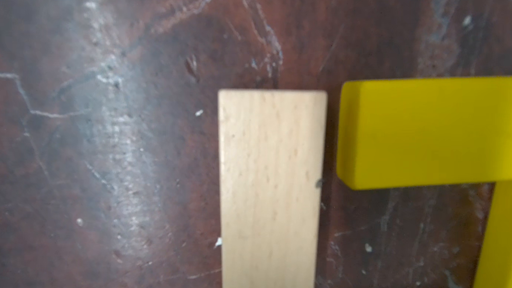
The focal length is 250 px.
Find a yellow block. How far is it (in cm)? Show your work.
Location: (427, 131)
Edge pixels: (480, 77), (484, 181)
Size in the image = sqrt((484 - 480)**2 + (181 - 77)**2) = 104 px
True size ~ 3.0 cm
Distance = focal length * true size / size in the image = 250 * 3.0 / 104 = 7.2 cm
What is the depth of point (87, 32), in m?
0.073
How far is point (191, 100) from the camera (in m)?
0.080
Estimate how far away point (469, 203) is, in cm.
9.8
